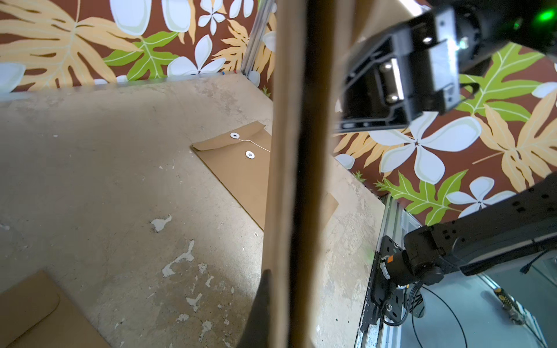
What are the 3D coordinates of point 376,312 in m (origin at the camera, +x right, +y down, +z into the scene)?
(0.205, 0.273, 0.403)

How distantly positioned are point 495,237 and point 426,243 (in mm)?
99

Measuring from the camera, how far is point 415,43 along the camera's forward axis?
133mm

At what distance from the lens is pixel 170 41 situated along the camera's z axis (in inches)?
20.67

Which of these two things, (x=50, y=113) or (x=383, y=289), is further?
(x=383, y=289)

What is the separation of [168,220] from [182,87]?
0.390 metres

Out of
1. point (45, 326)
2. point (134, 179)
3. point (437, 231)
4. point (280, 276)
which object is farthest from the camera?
point (437, 231)

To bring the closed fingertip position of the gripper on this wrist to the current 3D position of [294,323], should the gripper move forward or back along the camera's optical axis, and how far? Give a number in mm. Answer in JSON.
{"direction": "back", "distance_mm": 30}

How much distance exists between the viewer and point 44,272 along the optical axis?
23.5 cm

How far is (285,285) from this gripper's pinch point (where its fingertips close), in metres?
0.015

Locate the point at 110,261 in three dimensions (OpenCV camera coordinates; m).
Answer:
(-0.228, 0.116, 0.268)

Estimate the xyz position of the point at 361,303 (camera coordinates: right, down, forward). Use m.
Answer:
(0.174, 0.255, 0.401)

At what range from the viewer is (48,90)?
1.269 ft

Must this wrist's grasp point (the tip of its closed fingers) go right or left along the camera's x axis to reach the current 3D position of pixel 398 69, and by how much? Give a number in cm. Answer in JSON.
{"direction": "right", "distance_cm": 8.5}

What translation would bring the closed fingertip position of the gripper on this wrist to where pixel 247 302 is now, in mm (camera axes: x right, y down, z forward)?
(-46, 146, 217)

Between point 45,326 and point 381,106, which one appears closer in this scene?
point 381,106

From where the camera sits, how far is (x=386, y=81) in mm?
142

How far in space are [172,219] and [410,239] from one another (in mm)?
478

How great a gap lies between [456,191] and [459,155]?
0.364ft

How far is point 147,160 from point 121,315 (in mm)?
240

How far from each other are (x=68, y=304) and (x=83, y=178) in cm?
17.3

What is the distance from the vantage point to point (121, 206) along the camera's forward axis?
0.313 metres

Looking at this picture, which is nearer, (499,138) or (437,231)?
(437,231)

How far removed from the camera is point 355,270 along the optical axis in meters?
0.446

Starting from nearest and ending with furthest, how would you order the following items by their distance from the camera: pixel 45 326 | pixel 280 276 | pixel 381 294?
1. pixel 280 276
2. pixel 45 326
3. pixel 381 294

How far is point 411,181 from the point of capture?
650 mm

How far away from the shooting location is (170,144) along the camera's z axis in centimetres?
42.5
